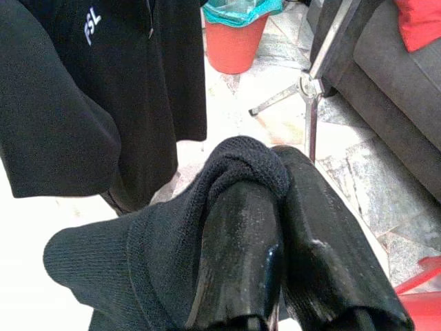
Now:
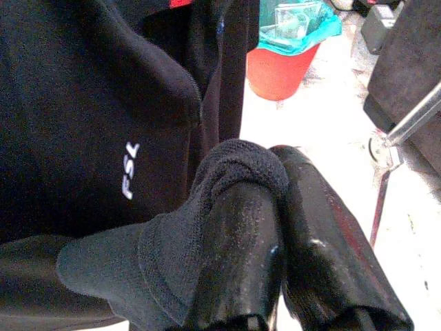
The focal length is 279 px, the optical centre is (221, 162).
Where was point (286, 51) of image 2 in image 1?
[236, 23]
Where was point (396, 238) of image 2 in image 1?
[337, 177]
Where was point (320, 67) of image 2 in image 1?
[271, 47]
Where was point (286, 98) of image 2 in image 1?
[242, 72]
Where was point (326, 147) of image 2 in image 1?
[277, 110]
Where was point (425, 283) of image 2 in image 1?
[360, 209]
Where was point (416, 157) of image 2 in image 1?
[352, 115]
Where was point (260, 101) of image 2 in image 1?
[218, 74]
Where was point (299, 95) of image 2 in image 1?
[253, 69]
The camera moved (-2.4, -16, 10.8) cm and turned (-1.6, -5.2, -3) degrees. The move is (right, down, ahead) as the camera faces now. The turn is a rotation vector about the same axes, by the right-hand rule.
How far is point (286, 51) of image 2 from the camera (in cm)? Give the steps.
Match in image 1: (236, 23)
Lens distortion: small
With the camera's turn undone = (236, 23) rotated by (1.6, 5.2, 3) degrees = (270, 13)
Disparity in y = 13 - 51 = -38 px
Pixels from centre = 13 - 162 = -149 px
Depth = (focal length * move down - pixels from centre * move ahead) / disparity = (279 * (-16) - (-149) * 10.8) / (-38) = (-4464 - (-1609.2)) / (-38) = -2854.8 / (-38) = 75.1 cm
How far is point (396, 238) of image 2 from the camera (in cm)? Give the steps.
Match in image 1: (337, 177)
Lens distortion: small
With the camera's turn undone = (337, 177) rotated by (1.6, 5.2, 3) degrees = (367, 177)
Disparity in y = 177 - 238 = -61 px
Pixels from centre = 177 - 162 = 15 px
Depth = (focal length * move down - pixels from centre * move ahead) / disparity = (279 * (-16) - 15 * 10.8) / (-61) = (-4464 - 162) / (-61) = -4626 / (-61) = 75.8 cm
